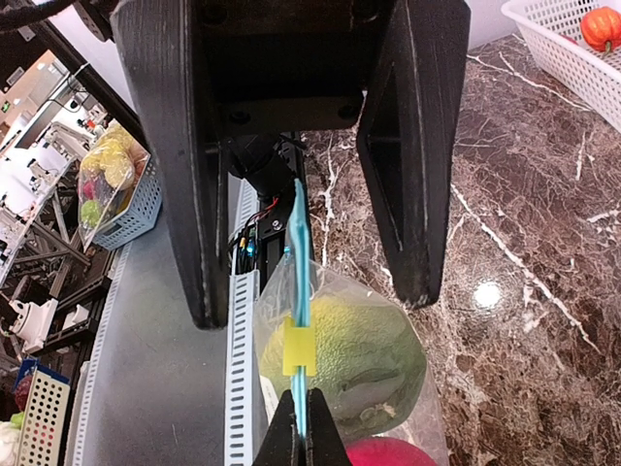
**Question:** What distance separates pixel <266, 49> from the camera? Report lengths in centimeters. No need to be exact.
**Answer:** 9 cm, roughly.

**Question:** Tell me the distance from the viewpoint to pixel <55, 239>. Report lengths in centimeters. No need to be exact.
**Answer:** Close to 280 cm.

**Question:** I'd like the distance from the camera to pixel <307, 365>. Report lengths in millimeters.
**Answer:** 77 mm from the camera.

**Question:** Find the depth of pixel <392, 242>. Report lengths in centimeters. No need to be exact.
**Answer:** Close to 9 cm.

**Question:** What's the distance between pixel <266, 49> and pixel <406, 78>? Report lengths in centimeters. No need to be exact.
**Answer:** Just about 4 cm.

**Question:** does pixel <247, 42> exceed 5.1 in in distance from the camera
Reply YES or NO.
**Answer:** NO

